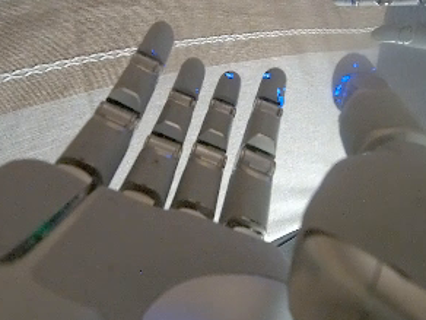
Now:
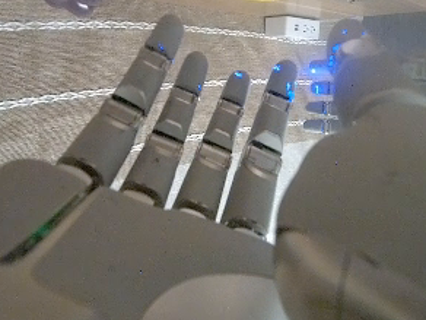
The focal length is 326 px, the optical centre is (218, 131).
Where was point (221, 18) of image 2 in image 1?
out of view
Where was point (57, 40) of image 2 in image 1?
out of view
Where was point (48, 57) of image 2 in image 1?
out of view
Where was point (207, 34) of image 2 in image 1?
out of view
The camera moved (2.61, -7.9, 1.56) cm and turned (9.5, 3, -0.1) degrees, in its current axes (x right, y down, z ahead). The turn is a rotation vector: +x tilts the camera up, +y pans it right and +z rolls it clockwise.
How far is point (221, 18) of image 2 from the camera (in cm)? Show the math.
Same point in image 1: out of view, so can't triangulate
Estimated depth: about 73.3 cm
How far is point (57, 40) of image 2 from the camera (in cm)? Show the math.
Same point in image 1: out of view, so can't triangulate
Estimated depth: about 53.6 cm
